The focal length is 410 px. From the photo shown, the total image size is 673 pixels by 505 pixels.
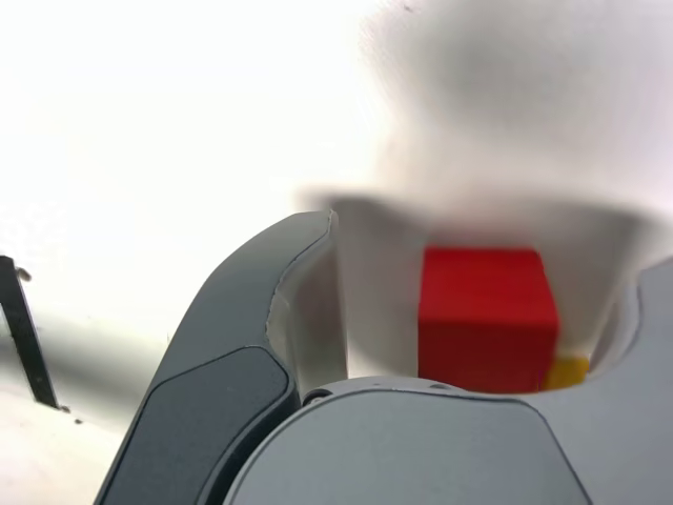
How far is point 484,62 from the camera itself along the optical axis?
0.118 metres

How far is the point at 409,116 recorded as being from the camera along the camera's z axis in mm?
131

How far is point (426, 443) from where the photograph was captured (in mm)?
54

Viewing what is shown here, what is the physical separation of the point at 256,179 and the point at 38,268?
0.483 ft

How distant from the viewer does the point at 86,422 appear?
307mm

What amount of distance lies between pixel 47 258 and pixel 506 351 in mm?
221

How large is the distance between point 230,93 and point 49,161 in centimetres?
9.5

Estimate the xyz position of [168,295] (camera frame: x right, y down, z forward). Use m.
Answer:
(-0.083, 0.021, 0.206)

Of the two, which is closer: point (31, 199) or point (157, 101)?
point (157, 101)

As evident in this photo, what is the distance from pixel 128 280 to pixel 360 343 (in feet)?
0.395

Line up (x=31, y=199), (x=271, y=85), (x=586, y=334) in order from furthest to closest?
1. (x=31, y=199)
2. (x=586, y=334)
3. (x=271, y=85)

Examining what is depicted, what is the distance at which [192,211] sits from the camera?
173 millimetres

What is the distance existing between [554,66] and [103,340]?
0.258 m

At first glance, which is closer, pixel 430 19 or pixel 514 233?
pixel 430 19

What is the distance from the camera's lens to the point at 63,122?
0.535 ft

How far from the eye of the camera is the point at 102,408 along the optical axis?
0.290 metres

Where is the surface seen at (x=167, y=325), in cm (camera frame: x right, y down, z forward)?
(-8.9, 3.9, 22.0)

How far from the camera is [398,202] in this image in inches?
5.86

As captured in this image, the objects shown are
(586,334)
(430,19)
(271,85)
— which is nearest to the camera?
(430,19)

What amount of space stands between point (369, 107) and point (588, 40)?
6.2 centimetres

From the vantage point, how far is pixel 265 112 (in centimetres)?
14.1

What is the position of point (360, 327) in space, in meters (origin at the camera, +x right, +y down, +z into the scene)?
(0.012, 0.034, 0.188)

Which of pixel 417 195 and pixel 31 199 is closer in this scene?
pixel 417 195
